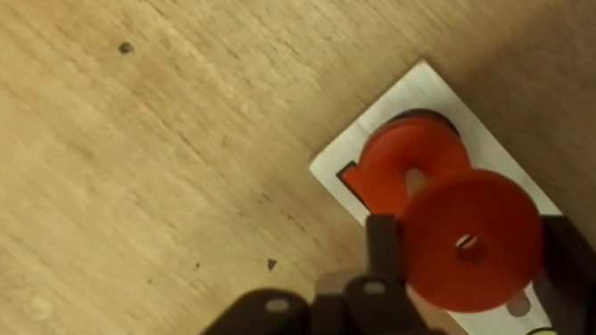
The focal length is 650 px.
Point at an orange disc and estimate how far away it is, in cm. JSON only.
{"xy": [469, 219], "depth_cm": 15.8}
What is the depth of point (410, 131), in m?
0.210
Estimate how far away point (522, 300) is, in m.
0.241
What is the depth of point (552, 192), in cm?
23.2
